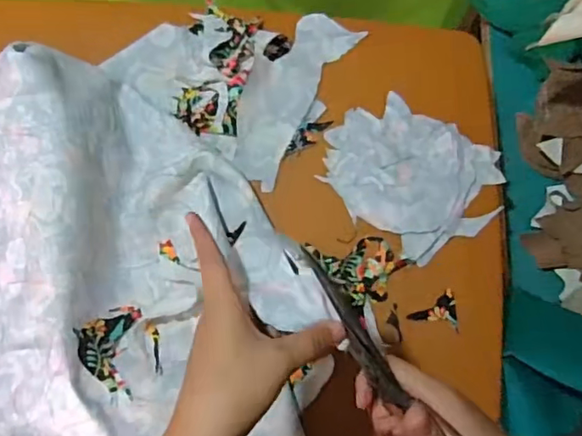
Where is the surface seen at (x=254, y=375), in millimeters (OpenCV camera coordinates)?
(-20, 86, 306)

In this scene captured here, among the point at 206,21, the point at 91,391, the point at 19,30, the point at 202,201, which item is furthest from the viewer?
the point at 19,30

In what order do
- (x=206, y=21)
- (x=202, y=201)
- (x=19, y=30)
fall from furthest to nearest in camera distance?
(x=19, y=30)
(x=206, y=21)
(x=202, y=201)

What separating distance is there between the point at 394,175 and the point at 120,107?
11.65 inches

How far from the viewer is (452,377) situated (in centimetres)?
54.5

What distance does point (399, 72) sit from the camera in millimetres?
626

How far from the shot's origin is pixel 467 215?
1.983 feet

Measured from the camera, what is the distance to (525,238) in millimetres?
679

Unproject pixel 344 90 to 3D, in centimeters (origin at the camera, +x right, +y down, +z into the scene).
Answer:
(5.9, -14.1, 61.6)

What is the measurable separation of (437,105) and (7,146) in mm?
443

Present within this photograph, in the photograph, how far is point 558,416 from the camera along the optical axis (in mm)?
597

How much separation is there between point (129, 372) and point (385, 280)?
260 mm

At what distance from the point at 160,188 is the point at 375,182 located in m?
0.220

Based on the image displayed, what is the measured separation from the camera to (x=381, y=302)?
55.6cm

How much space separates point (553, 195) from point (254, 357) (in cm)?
52.2

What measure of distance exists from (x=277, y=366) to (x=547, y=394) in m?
0.410

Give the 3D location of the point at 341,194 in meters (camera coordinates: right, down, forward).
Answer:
(0.053, -0.024, 0.584)

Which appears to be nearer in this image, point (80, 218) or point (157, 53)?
point (80, 218)

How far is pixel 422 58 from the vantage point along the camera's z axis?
631mm

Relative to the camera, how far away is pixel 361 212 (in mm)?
580

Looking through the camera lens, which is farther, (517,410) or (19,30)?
(19,30)

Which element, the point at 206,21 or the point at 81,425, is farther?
the point at 206,21

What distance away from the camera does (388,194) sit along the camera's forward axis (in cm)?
58.1
